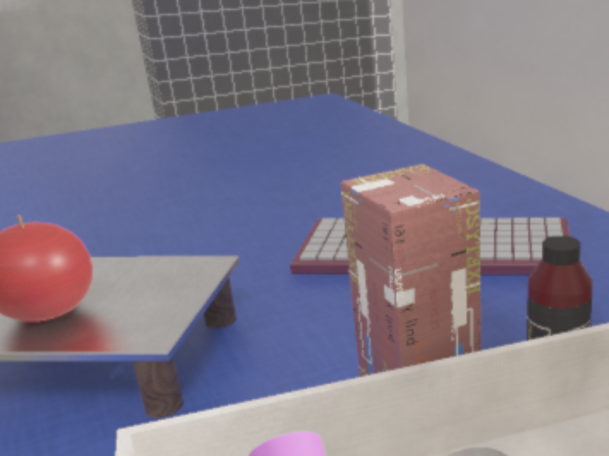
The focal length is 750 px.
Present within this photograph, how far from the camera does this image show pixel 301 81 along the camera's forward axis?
1.814 meters

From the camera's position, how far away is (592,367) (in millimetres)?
507

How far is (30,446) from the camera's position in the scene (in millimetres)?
592

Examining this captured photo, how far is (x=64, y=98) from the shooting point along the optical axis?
285.6cm

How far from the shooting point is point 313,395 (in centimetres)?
47.4

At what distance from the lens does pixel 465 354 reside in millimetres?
506

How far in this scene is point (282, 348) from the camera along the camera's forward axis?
67.6cm

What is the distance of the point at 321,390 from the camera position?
0.476 metres
